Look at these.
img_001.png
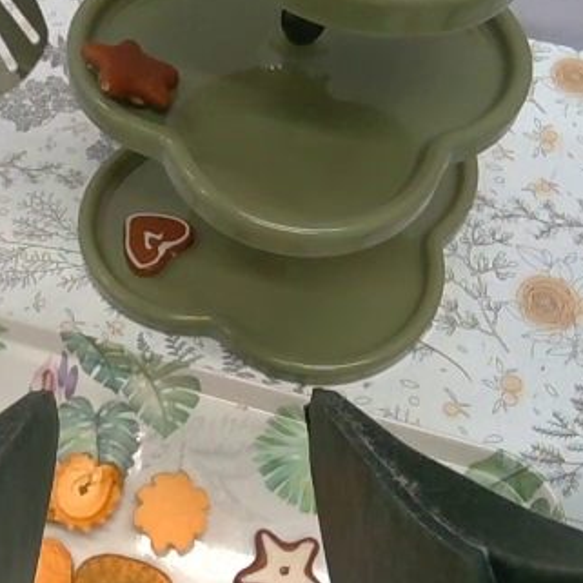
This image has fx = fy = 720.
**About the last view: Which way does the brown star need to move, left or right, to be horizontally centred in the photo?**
right

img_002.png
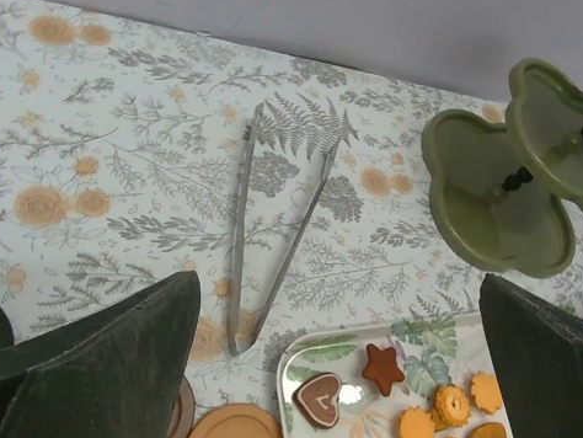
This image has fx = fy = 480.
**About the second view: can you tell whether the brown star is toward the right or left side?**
right

